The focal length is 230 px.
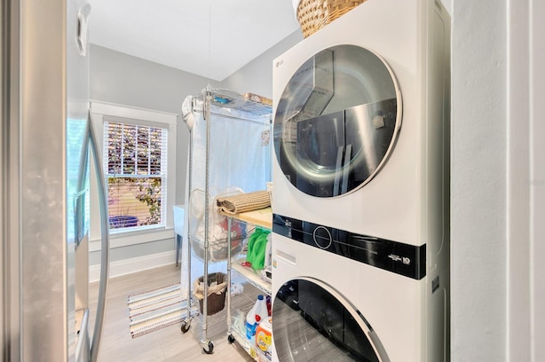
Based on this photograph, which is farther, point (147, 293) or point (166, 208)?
point (166, 208)

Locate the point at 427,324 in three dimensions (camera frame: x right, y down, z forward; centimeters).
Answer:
(43, 39, 63)

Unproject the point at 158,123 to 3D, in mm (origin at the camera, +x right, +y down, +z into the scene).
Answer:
(-1433, -718, 2856)

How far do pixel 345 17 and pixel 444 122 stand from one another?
466mm

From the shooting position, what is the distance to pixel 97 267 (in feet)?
8.31

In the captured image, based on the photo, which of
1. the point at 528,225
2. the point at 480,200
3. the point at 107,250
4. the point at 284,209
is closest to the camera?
the point at 528,225

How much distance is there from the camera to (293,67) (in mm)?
938

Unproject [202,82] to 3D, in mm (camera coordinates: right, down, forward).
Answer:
(-960, -1349, 3137)

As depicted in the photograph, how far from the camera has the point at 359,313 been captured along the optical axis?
72 centimetres

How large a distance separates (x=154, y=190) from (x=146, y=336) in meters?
1.70

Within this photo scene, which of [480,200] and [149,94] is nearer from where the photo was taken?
[480,200]

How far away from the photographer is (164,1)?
5.90 ft

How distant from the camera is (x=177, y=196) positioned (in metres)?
3.03

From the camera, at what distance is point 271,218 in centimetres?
122

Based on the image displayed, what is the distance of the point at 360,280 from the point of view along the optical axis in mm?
717

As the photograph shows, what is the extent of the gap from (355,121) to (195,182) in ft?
4.52

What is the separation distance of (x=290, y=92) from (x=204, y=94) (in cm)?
86

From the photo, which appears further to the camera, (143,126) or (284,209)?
(143,126)

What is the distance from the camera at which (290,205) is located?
956 mm

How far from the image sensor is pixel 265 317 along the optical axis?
4.67 feet

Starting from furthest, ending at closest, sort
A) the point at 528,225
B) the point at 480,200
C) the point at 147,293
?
the point at 147,293, the point at 480,200, the point at 528,225

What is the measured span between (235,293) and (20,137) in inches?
83.3

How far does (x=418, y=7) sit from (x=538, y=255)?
0.63 meters
